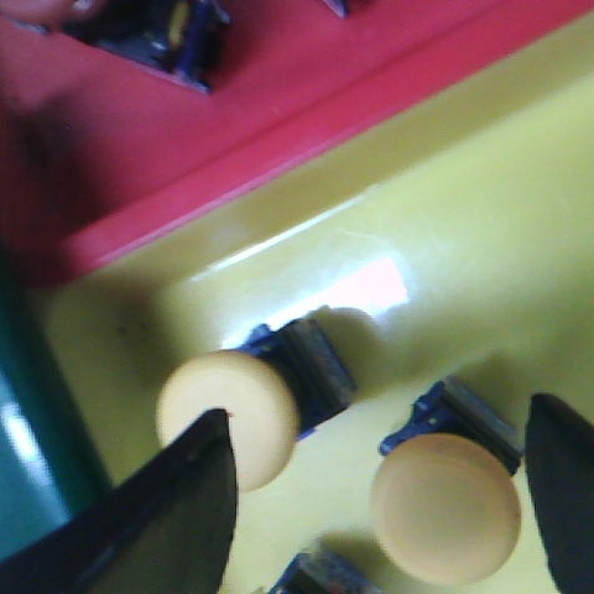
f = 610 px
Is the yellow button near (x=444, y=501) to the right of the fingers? yes
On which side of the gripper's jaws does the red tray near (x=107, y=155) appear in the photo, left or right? left
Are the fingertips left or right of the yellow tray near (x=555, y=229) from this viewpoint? left
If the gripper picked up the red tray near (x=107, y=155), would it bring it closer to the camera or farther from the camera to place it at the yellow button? closer
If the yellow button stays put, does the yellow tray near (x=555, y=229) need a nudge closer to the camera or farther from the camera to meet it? closer
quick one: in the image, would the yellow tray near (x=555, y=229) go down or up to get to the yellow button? down
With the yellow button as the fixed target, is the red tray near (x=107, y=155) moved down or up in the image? down
